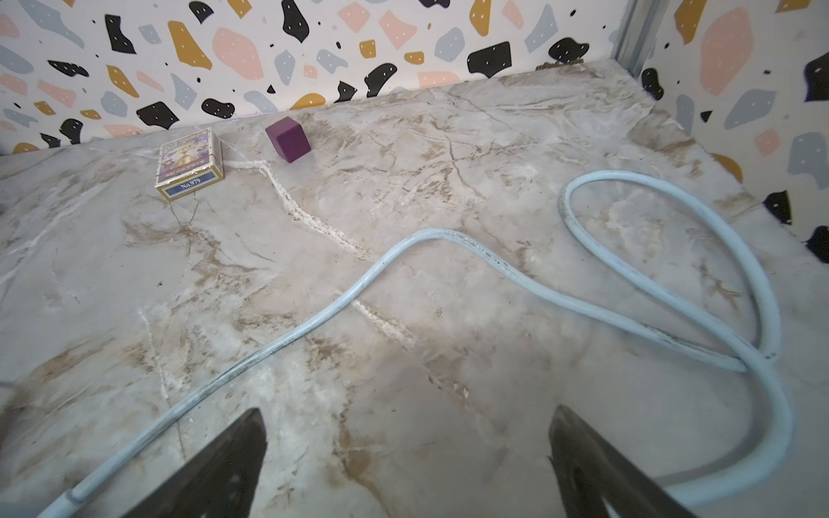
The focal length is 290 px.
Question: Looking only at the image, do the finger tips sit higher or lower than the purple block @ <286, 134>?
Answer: Lower.

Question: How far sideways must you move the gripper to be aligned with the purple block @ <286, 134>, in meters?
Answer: Left 0.127 meters.

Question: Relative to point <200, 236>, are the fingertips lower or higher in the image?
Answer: Lower.

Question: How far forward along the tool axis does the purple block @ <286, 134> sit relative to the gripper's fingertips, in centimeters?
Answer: 25.4 centimeters.

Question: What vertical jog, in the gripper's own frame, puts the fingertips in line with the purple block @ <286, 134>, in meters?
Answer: Up 0.060 meters.

